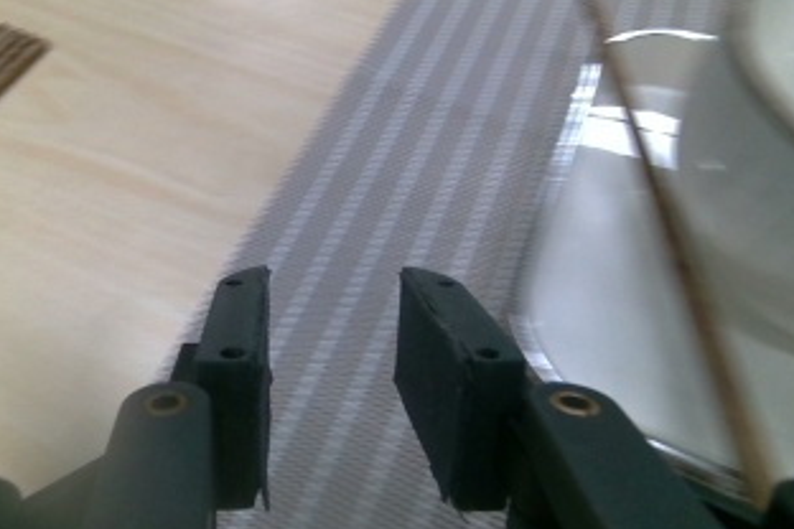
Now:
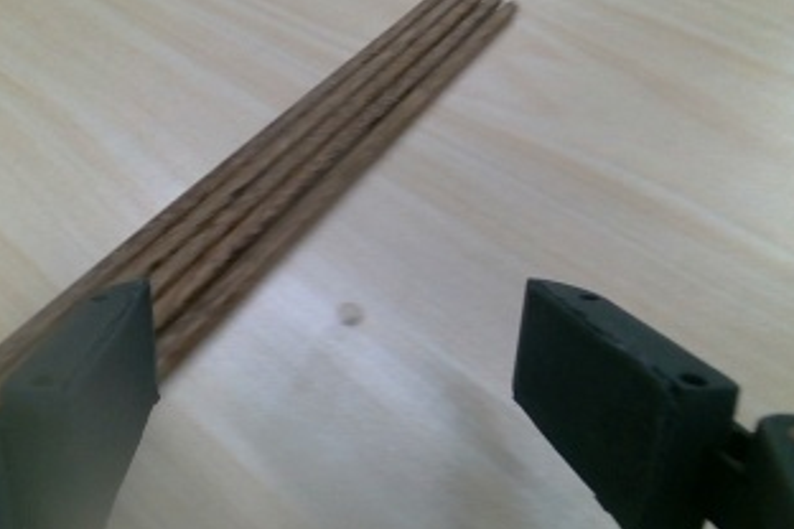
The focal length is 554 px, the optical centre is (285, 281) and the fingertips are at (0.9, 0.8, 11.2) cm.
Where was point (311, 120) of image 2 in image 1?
out of view
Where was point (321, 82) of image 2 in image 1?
out of view
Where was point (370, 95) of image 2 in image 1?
out of view
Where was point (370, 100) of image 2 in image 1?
out of view
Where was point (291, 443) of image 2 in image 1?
out of view
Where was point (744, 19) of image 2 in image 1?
[215, 29]
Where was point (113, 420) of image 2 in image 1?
out of view
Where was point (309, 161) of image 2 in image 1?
out of view
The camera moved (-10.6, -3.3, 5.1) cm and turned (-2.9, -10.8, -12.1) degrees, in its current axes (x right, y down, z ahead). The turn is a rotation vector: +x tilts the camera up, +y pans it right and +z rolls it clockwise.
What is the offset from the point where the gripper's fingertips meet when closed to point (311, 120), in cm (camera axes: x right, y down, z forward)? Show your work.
Match in image 1: out of view, so can't triangulate
Estimated depth ≈ 15.8 cm
Right of the camera = (x - centre x) · depth / focal length = (311 - 285) · 15.8 / 554 = 0.7 cm
Down from the camera = (y - centre y) · depth / focal length = (120 - 281) · 15.8 / 554 = -4.6 cm
From the fingertips = (right, down, depth) - fingertips = (0.7, -4.6, 15.8) - (0.9, 0.8, 11.2) = (-0.2, -5.4, 4.6) cm
Between the fingers? no
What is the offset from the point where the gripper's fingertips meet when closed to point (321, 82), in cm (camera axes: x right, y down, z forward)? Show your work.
Match in image 1: out of view, so can't triangulate
Estimated depth ≈ 16.6 cm
Right of the camera = (x - centre x) · depth / focal length = (321 - 285) · 16.6 / 554 = 1.1 cm
Down from the camera = (y - centre y) · depth / focal length = (82 - 281) · 16.6 / 554 = -6.0 cm
From the fingertips = (right, down, depth) - fingertips = (1.1, -6.0, 16.6) - (0.9, 0.8, 11.2) = (0.2, -6.8, 5.4) cm
Between the fingers? no
